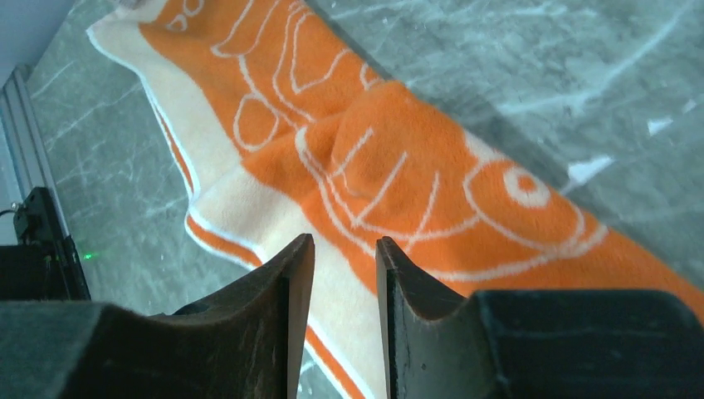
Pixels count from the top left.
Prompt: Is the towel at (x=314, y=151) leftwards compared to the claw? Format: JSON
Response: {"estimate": true}

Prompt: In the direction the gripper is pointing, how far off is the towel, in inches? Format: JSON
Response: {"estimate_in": 3.4}

